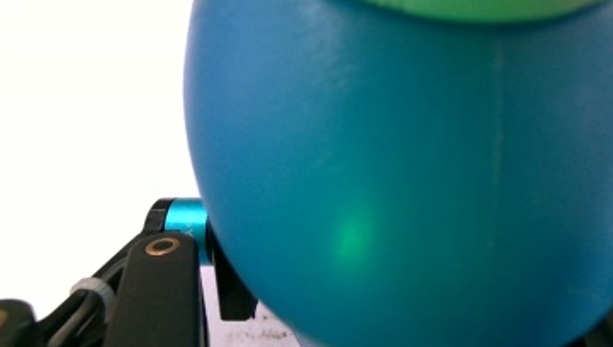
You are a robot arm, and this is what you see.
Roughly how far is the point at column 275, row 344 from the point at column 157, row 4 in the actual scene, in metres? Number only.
0.332
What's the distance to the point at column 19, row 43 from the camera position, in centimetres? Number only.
34.9
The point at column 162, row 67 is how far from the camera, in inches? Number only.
13.2
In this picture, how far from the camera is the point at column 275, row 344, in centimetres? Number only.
23.4
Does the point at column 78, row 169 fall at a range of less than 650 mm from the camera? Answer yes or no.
yes
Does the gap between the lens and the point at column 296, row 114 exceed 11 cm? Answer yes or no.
no
